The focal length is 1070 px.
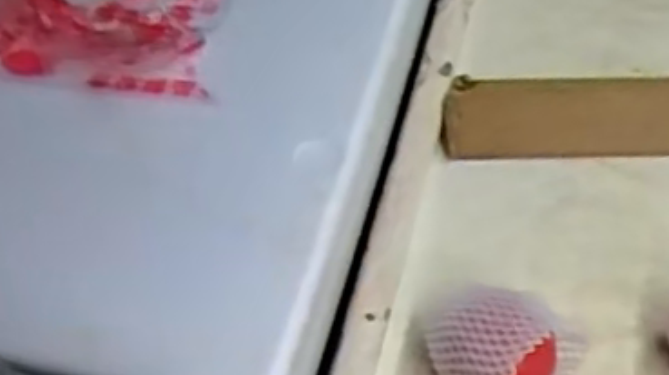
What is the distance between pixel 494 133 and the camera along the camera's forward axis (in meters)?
0.779

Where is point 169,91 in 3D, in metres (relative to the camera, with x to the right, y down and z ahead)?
(-0.110, -0.064, 0.734)

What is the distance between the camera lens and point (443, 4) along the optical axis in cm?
82.9

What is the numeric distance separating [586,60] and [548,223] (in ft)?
0.519

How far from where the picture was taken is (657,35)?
0.843 metres

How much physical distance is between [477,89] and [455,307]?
0.679 ft

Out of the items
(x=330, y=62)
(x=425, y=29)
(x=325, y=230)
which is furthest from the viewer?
(x=425, y=29)

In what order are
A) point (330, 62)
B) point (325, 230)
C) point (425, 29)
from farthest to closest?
point (425, 29) → point (330, 62) → point (325, 230)

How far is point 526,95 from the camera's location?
2.630 ft

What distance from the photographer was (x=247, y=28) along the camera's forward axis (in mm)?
771

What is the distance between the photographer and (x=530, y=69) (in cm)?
81.4

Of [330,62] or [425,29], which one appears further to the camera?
[425,29]

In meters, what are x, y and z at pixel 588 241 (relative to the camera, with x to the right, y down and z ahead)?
(0.175, 0.037, 0.720)

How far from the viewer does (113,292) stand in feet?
2.238

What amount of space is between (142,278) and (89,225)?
60 millimetres

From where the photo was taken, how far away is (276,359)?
2.013ft

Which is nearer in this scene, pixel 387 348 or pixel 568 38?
pixel 387 348

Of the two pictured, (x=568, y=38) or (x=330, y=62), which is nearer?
(x=330, y=62)

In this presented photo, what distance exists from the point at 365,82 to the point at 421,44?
0.350 feet

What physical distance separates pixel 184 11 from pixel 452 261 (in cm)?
26.3

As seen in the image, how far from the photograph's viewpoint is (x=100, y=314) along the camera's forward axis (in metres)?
0.677

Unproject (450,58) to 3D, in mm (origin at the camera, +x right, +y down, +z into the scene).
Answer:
(88, -97, 807)

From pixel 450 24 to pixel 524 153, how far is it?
4.74 inches
